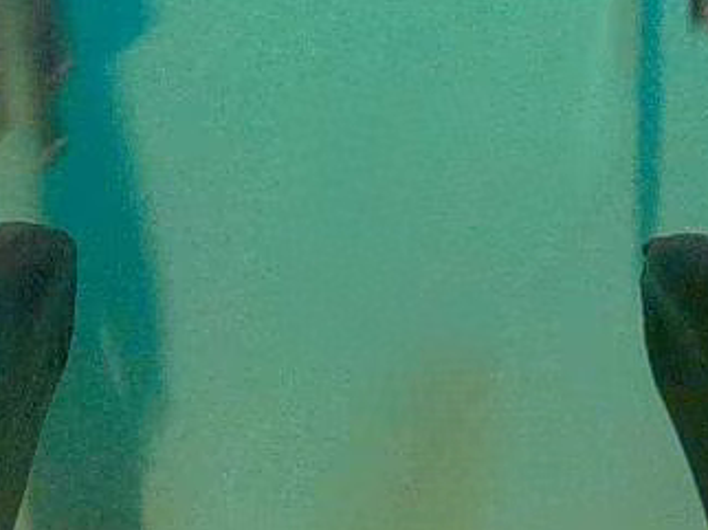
1. Is pixel (x=423, y=1) nearer to the camera than pixel (x=385, y=434), or the other way round?
A. pixel (x=423, y=1)
B. pixel (x=385, y=434)
A.
2. what depth is pixel (x=698, y=381) at
A. 94 mm
B. 205 mm
A.
3. distance camera pixel (x=533, y=317)
A. 275 mm
B. 821 mm
C. 475 mm
D. 159 mm
D.
4. Length of the straight line joining pixel (x=53, y=315) and pixel (x=163, y=407)?
A. 33 mm
B. 18 mm
C. 62 mm
D. 10 mm
A.
5. What's the camera depth reading for pixel (x=53, y=315)?
A. 181 mm
B. 50 mm
C. 95 mm
C.
